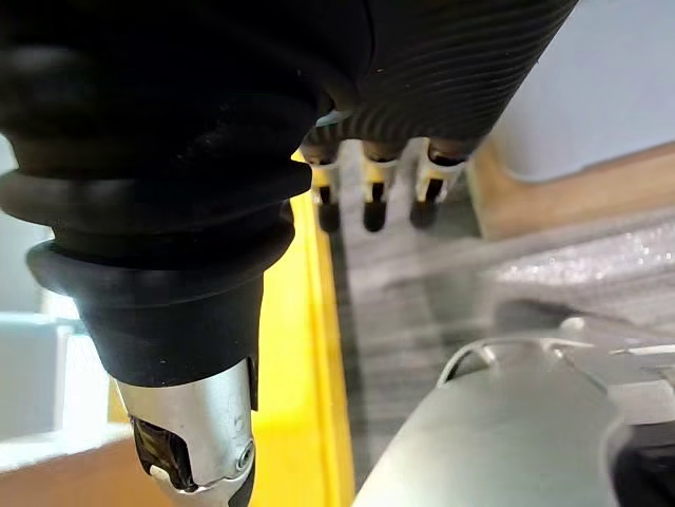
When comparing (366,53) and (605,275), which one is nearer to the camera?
(366,53)

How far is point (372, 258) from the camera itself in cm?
61.5

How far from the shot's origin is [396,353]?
573 millimetres

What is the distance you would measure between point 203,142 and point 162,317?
38mm

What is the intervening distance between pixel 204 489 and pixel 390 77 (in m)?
0.114

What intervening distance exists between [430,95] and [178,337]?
0.084 metres

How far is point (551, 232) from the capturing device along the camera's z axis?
0.484 m

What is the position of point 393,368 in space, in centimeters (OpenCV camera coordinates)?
(11.4, 18.2, 57.1)

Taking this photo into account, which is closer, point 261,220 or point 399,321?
point 261,220

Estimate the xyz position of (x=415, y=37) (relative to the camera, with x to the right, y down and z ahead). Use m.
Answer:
(0.017, -0.046, 0.064)

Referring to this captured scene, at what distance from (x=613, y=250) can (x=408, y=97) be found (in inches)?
20.78

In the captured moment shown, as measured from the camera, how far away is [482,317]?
0.514 metres

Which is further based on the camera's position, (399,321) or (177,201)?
(399,321)

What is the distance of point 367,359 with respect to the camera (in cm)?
59.5

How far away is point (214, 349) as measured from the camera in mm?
76

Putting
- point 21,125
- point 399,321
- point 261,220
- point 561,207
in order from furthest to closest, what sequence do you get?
1. point 399,321
2. point 561,207
3. point 261,220
4. point 21,125

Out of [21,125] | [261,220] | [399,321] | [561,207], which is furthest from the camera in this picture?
[399,321]

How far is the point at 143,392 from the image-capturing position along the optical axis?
0.076 meters

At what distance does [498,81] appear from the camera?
0.076 m

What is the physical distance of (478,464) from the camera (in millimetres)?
98

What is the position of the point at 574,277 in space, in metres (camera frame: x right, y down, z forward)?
(0.355, 0.015, 0.463)

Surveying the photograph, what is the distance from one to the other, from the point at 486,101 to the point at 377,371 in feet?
1.821

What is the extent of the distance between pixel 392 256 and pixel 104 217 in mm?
568
